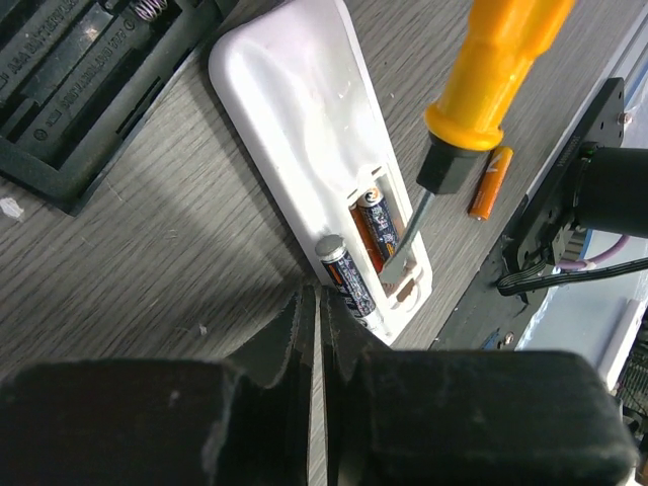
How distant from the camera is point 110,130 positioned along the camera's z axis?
0.291ft

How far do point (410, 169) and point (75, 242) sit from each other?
136 millimetres

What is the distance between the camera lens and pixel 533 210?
0.276m

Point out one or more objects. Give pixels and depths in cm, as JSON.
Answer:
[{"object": "white remote", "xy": [305, 122], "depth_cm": 11.4}, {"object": "loose orange battery", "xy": [491, 182], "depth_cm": 22.2}]

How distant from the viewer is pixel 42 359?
0.327 ft

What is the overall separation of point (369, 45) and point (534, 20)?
87 millimetres

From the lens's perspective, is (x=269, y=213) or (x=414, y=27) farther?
(x=414, y=27)

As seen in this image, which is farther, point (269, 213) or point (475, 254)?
point (475, 254)

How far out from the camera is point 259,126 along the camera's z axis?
0.107 m

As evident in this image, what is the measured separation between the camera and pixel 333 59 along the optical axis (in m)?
0.116

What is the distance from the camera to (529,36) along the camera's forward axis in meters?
0.074

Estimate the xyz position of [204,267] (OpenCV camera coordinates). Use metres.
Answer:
(-0.038, 0.007, 0.124)

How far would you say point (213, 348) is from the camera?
0.437 ft

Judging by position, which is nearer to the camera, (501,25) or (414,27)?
(501,25)

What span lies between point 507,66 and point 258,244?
3.54 inches

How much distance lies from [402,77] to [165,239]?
0.380 feet

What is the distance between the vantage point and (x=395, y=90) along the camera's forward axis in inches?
6.46

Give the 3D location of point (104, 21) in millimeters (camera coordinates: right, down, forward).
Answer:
(-48, -48, 85)
